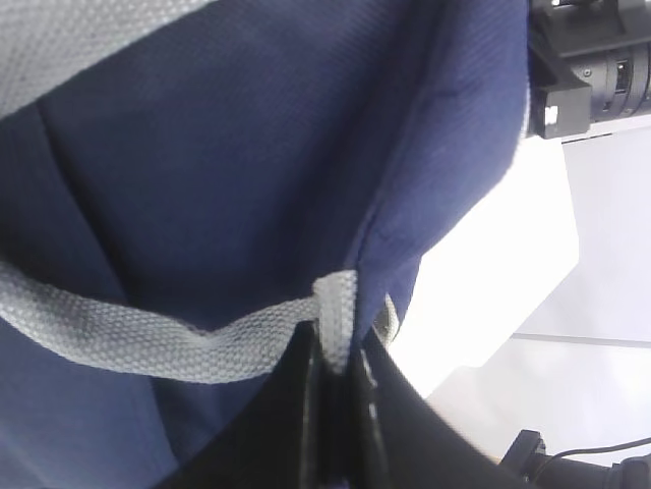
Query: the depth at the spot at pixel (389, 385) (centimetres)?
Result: approx. 8.7cm
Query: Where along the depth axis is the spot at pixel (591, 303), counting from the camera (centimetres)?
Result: approx. 84.6cm
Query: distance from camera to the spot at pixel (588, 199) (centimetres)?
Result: approx. 80.6cm
